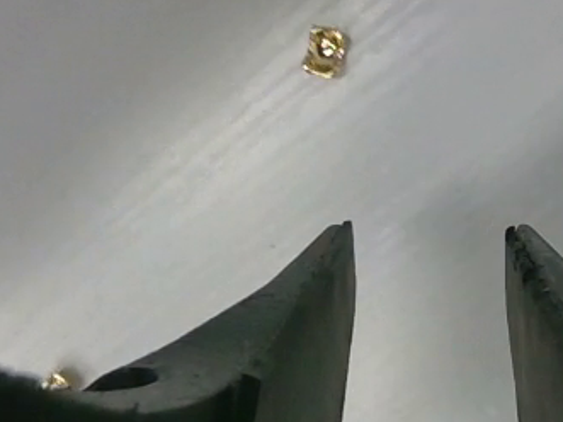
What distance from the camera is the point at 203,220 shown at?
0.206m

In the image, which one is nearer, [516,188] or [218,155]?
[516,188]

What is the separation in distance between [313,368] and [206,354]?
0.75 inches

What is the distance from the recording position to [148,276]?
213 millimetres

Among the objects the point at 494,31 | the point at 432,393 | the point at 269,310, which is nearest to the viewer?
the point at 269,310

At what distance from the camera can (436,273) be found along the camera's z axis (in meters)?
0.191

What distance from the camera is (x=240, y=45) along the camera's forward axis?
194mm

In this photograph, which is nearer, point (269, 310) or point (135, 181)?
point (269, 310)

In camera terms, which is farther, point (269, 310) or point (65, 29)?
point (65, 29)

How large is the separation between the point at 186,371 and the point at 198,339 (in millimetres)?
14

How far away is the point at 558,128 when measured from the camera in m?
0.176

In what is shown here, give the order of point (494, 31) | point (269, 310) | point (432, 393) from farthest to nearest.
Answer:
point (432, 393) > point (494, 31) > point (269, 310)

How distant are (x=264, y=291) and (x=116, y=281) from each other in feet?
0.386

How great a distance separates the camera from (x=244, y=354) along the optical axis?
0.086 m

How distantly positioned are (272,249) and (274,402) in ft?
0.409

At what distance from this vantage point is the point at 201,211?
0.206m

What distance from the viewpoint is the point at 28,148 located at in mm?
216

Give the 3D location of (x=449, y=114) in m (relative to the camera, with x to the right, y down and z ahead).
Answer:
(0.043, -0.024, 0.183)

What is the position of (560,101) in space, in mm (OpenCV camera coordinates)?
(70, -27, 175)

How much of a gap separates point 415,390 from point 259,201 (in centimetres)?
6.6

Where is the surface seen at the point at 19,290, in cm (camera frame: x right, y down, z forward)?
(-7.0, 2.1, 22.5)

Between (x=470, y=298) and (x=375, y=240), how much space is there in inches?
1.16

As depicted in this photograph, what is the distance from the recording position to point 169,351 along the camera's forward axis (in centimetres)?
9.1
